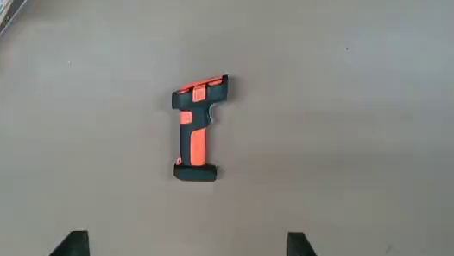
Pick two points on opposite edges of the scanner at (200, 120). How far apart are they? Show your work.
True size ≈ 17.7 cm
Edge pixels: (200, 81), (200, 181)
Size in the image = 181 - 81 = 100 px
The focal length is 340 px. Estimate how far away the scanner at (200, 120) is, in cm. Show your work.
Distance from the camera = focal length · true size / size in the image = 340 · 17.7 / 100 = 60.2 cm
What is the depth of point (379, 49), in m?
0.600
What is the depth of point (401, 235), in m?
0.635
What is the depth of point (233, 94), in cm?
61.7
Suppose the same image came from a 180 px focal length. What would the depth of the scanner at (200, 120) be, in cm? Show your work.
Distance from the camera = focal length · true size / size in the image = 180 · 17.7 / 100 = 31.9 cm
